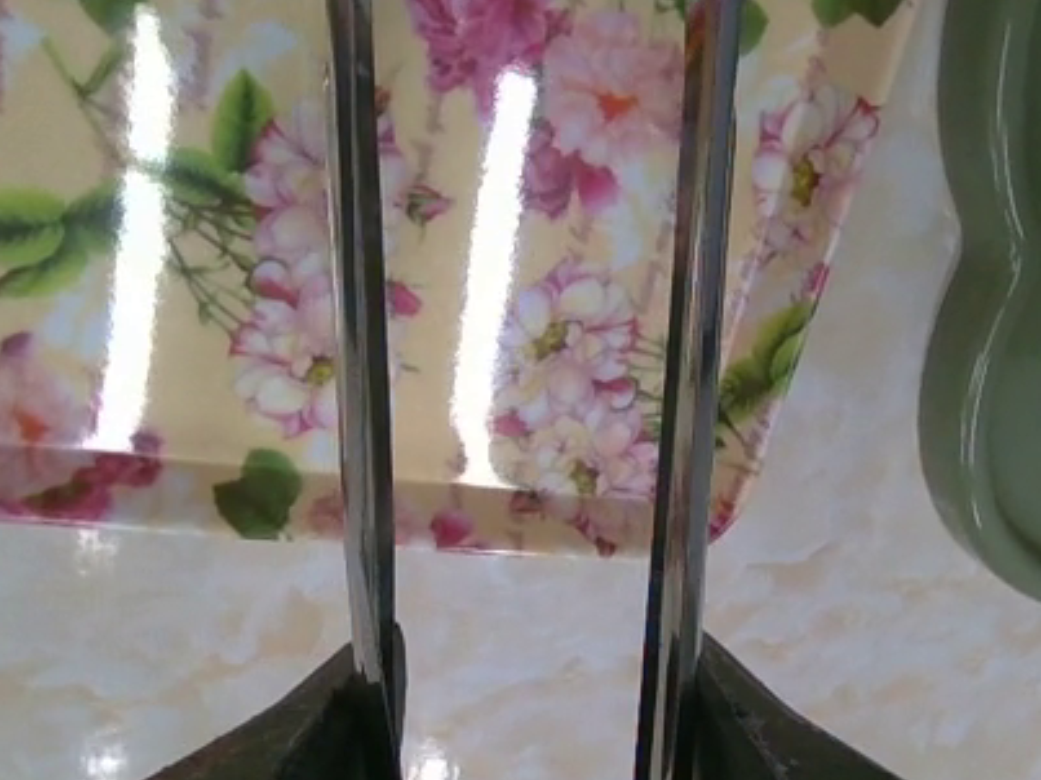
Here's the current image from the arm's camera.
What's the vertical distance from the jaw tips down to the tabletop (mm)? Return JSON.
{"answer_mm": 103}
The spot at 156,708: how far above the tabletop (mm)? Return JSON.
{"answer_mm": 0}
